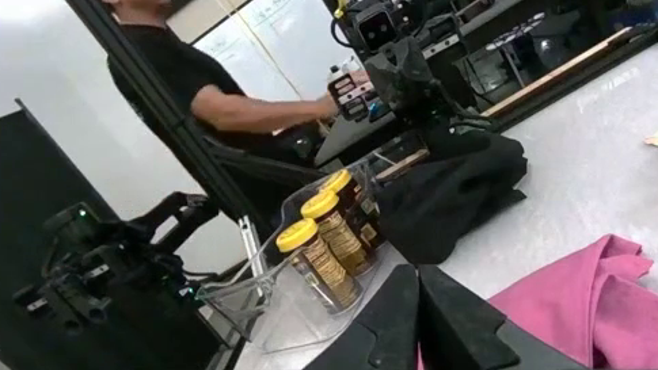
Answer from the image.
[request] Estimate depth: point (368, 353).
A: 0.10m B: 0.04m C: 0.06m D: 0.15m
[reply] C
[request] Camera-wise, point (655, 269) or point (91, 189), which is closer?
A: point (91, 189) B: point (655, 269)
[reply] B
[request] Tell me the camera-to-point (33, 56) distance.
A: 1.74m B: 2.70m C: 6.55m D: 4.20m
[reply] B
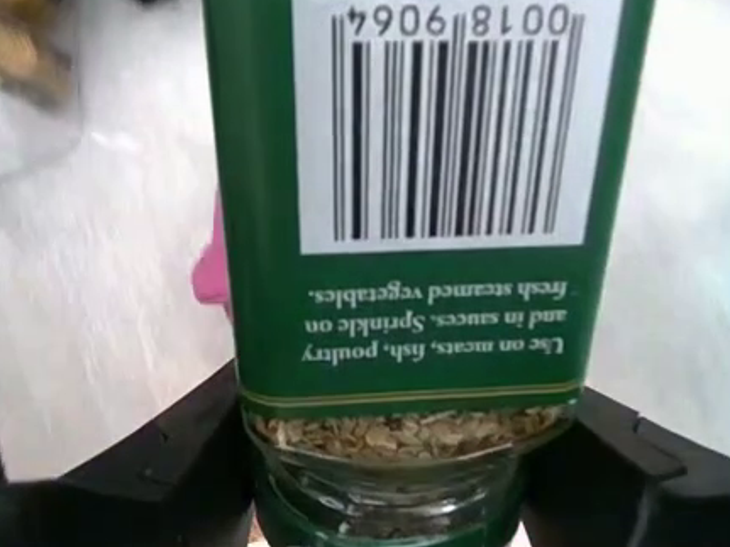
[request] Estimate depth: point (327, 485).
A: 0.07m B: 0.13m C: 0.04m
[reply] A
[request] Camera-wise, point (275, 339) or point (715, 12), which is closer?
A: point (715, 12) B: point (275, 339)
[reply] B
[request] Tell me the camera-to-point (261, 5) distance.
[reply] 0.05m
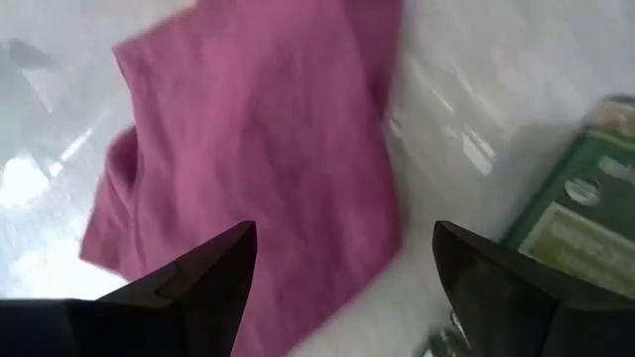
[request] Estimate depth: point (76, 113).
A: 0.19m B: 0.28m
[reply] A
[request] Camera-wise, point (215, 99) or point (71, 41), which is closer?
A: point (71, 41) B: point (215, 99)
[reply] B
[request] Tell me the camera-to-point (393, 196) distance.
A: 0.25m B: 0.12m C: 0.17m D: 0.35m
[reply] B
